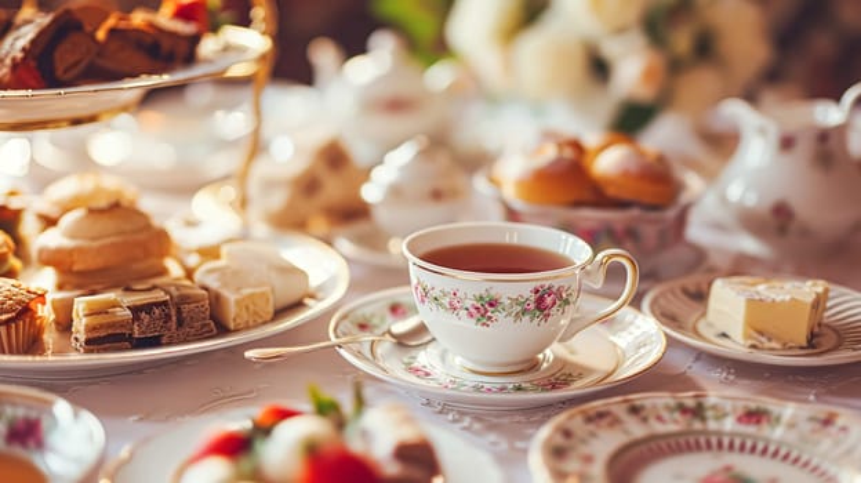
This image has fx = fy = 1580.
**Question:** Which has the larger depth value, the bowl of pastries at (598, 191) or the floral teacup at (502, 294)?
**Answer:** bowl of pastries

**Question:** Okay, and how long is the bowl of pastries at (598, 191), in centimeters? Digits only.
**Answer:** 12.0

